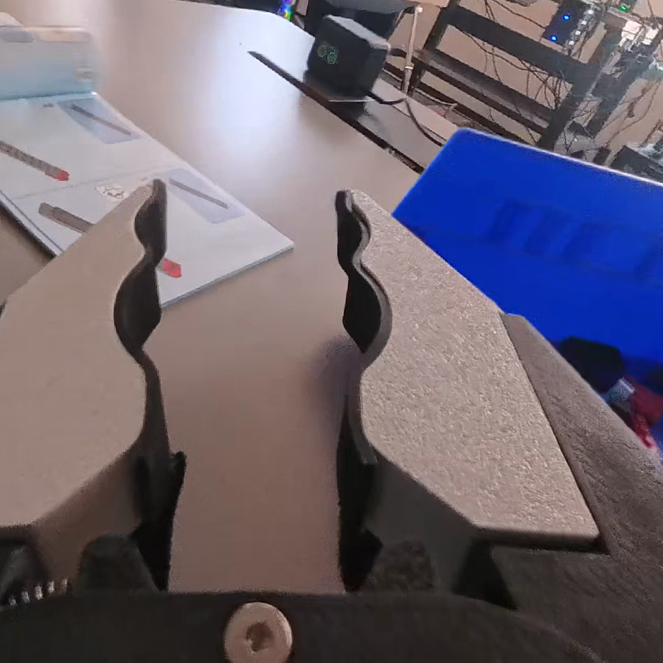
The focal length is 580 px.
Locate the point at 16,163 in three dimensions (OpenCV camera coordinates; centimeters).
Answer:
(-17.3, -9.2, 28.3)

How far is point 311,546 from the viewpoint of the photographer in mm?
205

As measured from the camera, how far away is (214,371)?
241 mm

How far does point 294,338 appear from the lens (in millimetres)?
276

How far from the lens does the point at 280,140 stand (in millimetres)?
442

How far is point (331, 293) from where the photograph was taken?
0.314 m

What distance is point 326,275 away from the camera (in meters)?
0.326

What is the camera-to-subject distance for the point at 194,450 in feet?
0.689

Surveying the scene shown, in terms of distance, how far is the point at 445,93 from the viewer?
409.4 cm

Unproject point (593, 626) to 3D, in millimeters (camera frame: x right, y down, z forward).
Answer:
(24, 27, 65)
